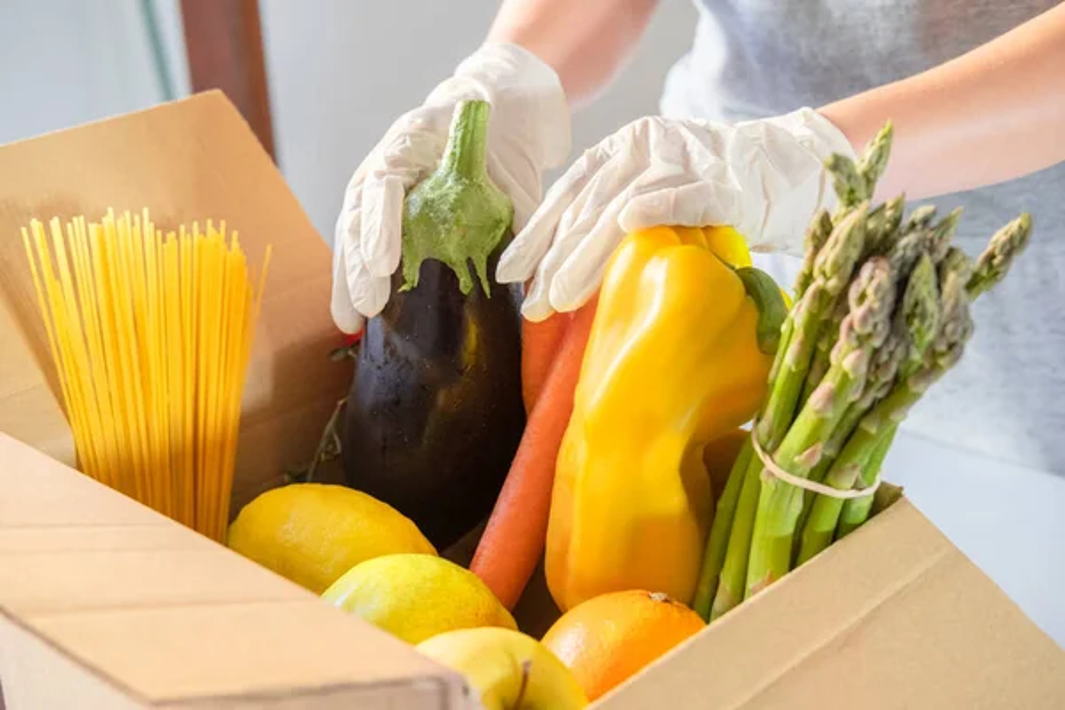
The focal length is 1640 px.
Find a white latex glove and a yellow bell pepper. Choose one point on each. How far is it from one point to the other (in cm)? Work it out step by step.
White latex glove: at (671, 194), depth ~ 77.7 cm
Yellow bell pepper: at (657, 412), depth ~ 74.6 cm
Difference across the image ~ 10.3 cm
Depth difference = 77.7 - 74.6 = 3.1 cm
Distance = sqrt(difference across the image**2 + depth difference**2) = sqrt(10.3**2 + 3.1**2) = 10.8 cm
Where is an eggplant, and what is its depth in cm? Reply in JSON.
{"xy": [441, 354], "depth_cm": 83.7}
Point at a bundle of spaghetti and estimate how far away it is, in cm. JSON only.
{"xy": [149, 355], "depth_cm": 81.3}
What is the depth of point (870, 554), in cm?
68.6
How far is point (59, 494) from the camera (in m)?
0.66
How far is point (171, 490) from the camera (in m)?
0.84
